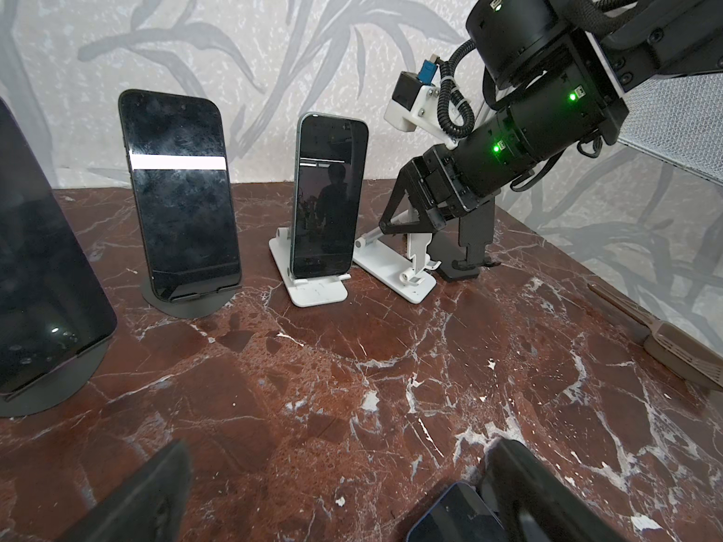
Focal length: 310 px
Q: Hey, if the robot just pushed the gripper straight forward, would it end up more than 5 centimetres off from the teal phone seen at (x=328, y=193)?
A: No
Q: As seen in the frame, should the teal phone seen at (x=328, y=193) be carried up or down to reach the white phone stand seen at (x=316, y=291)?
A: Down
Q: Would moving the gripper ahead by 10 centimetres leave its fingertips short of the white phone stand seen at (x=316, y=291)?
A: Yes
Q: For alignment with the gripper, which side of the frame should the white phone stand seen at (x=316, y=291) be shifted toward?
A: Right
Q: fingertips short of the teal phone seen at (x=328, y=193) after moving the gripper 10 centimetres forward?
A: Yes
